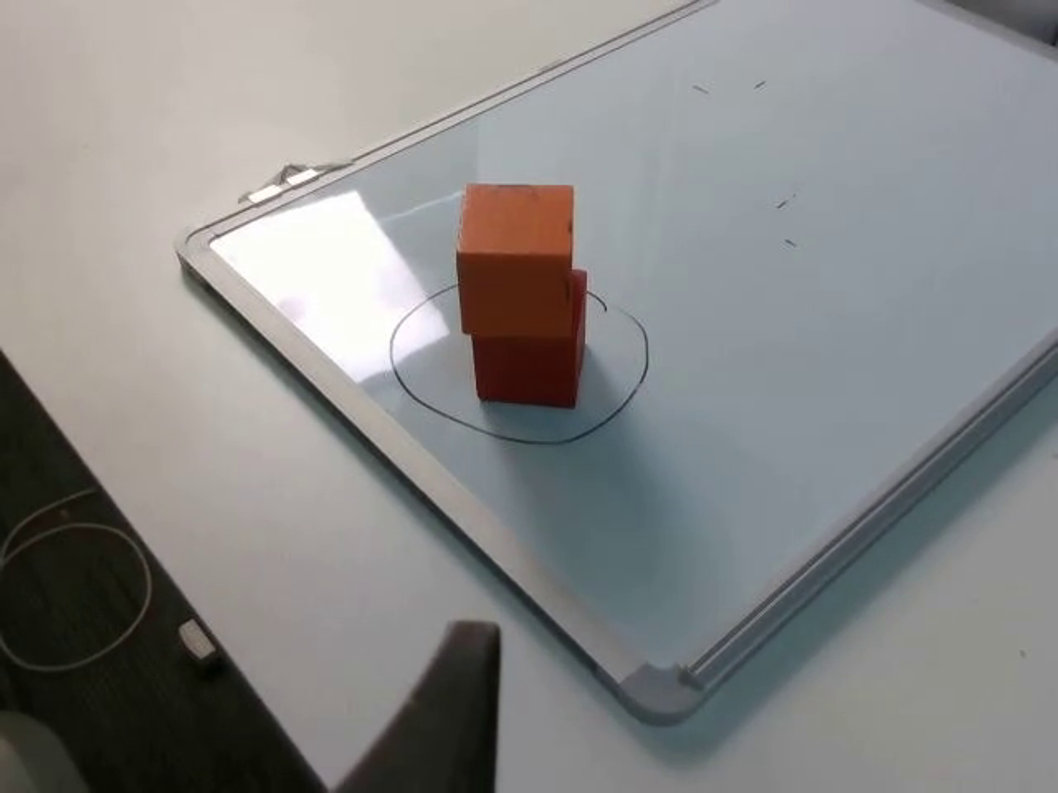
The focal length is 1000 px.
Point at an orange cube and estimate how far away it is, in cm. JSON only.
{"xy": [518, 258], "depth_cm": 43.1}
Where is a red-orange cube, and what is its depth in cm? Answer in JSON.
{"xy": [531, 364], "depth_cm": 48.2}
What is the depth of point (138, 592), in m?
1.319
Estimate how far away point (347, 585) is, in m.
0.445
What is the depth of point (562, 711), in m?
0.408
